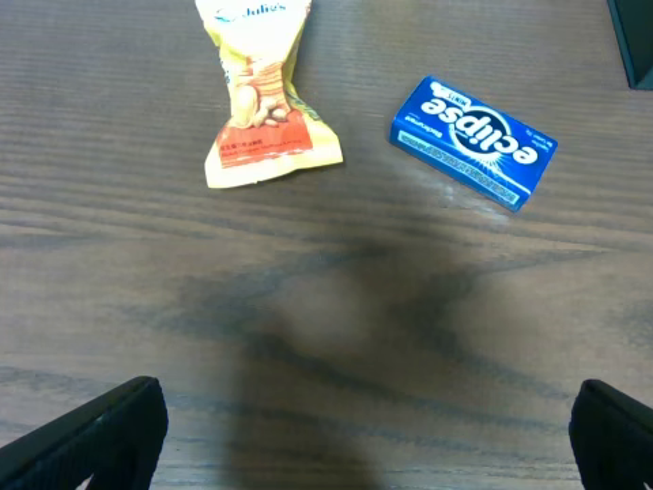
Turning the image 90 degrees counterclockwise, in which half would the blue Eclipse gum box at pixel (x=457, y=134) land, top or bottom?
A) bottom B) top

B) top

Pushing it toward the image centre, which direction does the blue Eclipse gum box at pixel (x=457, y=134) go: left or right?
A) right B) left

B) left

